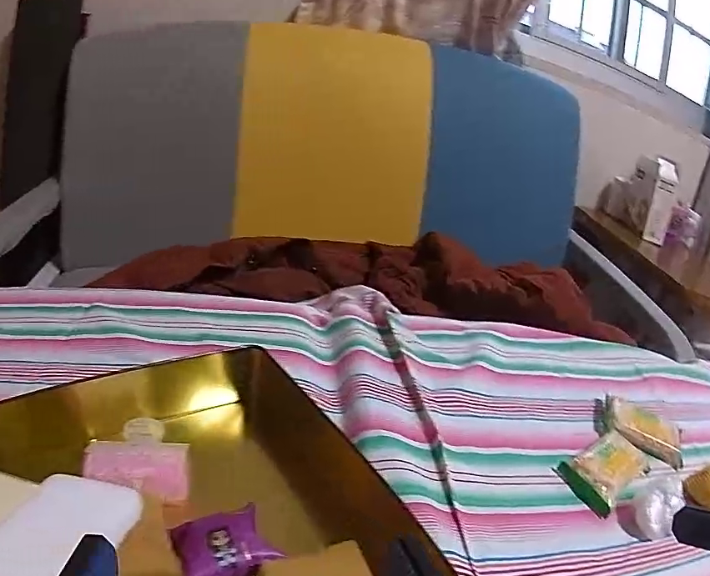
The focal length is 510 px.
**Question:** What's the distance to pixel [406, 264] from the camera position in cm? A rough figure will do. Answer in JSON.
**Answer:** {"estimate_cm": 97}

**Question:** I'd like to know the distance between pixel [590, 471] and pixel [216, 574]. Answer in cm. A rough figure will do. Answer in JSON.
**Answer:** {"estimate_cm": 31}

**Question:** what depth is pixel [473, 453] at
Answer in cm. A rough figure will do. Answer in JSON.
**Answer:** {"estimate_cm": 39}

**Question:** I need to know: is pixel [216, 574] over 10 cm from the camera? Answer in JSON.
**Answer:** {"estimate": true}

